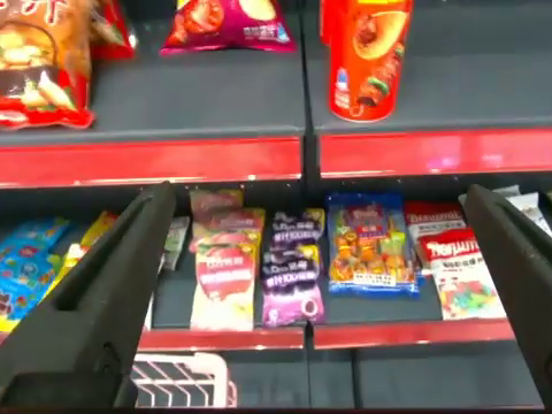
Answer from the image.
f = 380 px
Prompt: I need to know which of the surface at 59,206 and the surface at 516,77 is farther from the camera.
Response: The surface at 59,206

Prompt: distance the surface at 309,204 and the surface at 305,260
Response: 0.147 m

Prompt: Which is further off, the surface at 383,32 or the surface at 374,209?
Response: The surface at 374,209

